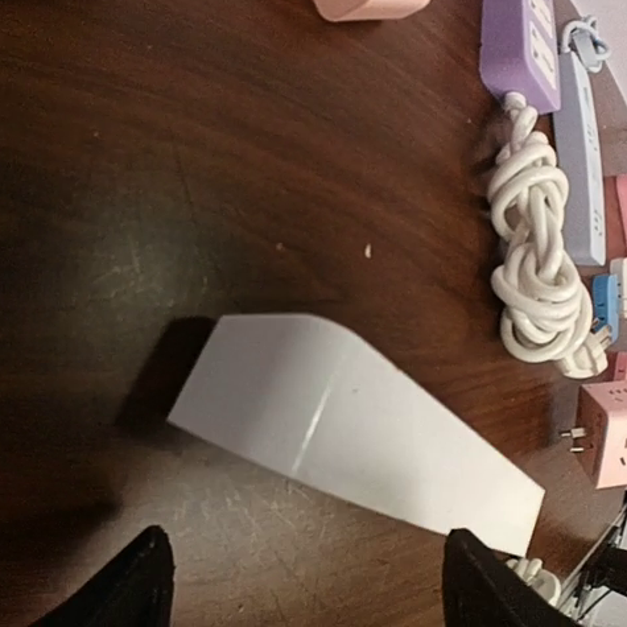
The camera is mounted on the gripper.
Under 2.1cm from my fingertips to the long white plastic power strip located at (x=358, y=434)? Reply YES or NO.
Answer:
NO
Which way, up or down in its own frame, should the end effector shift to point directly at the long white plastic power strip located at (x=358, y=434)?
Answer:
up
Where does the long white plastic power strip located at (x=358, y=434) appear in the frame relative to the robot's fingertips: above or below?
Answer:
above
